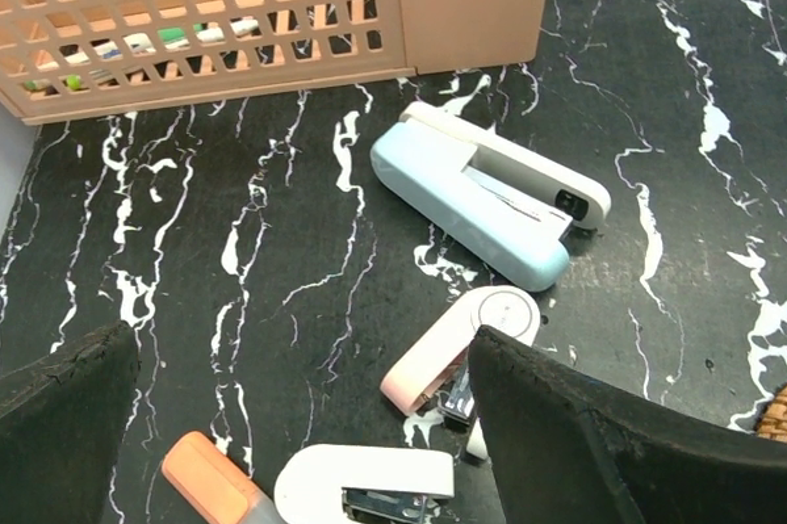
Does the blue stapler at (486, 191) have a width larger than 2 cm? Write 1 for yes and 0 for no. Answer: 1
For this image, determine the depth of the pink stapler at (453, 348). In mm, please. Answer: I'd say 225 mm.
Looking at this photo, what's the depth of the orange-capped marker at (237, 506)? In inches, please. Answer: Roughly 8.9 in from the viewpoint.
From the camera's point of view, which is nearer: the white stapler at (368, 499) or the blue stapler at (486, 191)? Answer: The white stapler is closer to the camera.
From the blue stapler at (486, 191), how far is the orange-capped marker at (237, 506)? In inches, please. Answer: ~6.6 in
